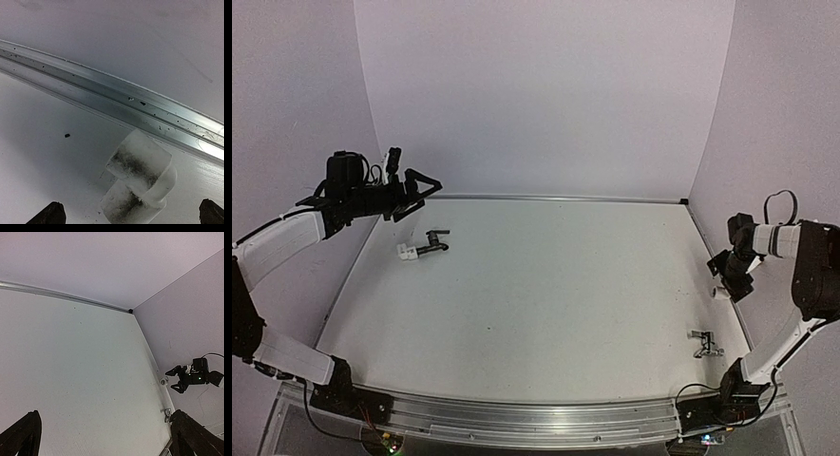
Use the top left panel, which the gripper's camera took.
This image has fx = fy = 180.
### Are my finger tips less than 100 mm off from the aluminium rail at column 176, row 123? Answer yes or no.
Yes.

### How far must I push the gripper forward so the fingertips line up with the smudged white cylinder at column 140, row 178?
1.4 cm along the approach axis.

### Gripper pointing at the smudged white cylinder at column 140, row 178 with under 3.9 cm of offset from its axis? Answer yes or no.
Yes.

